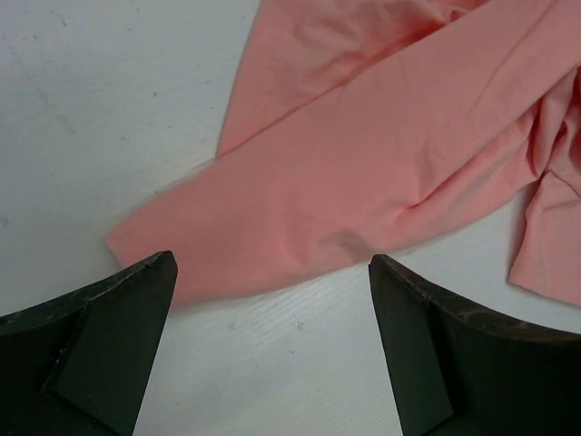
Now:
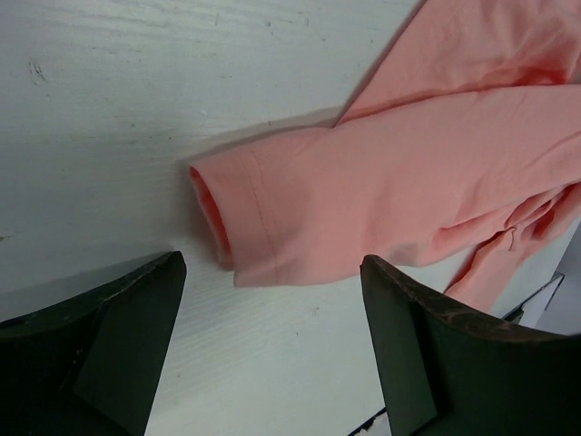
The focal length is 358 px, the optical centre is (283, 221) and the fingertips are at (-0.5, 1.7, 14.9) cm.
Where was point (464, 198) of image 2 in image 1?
[418, 170]
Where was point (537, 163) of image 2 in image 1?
[483, 100]
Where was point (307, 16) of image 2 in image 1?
[149, 121]
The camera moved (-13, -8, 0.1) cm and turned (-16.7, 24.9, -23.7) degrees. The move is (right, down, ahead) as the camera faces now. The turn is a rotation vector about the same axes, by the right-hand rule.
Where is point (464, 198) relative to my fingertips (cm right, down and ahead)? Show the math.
In image 1: (418, 170)
Lens distortion: small
With the camera's turn undone = (418, 170) rotated by (16.7, -24.9, 23.7) degrees = (294, 94)
Parallax in x = 294 - 464 = -170 px
Pixels from centre = 294 - 283 = 11 px
Depth = (focal length × move right - pixels from centre × move ahead) / parallax = (358 × (-13) - 11 × 0.1) / (-170) = (-4654 - 1.1) / (-170) = -4655.1 / (-170) = 27.4 cm
Right of the camera ≈ 14.0 cm
Down from the camera ≈ -1.8 cm
Offset = (right, down, depth) - fingertips = (14.0, -1.8, 27.4) - (-0.5, 1.7, 14.9) = (14.5, -3.5, 12.5) cm
If I closed now, would that point be between the fingertips? no
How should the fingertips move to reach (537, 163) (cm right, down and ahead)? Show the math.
In image 1: (483, 100)
Lens distortion: small
With the camera's turn undone = (483, 100) rotated by (16.7, -24.9, 23.7) degrees = (373, 62)
Parallax in x = 373 - 537 = -164 px
Pixels from centre = 373 - 283 = 90 px
Depth = (focal length × move right - pixels from centre × move ahead) / parallax = (358 × (-13) - 90 × 0.1) / (-164) = (-4654 - 9) / (-164) = -4663 / (-164) = 28.4 cm
Right of the camera ≈ 20.5 cm
Down from the camera ≈ -4.6 cm
Offset = (right, down, depth) - fingertips = (20.5, -4.6, 28.4) - (-0.5, 1.7, 14.9) = (21.0, -6.3, 13.5) cm
If I closed now, would that point be between the fingertips? no
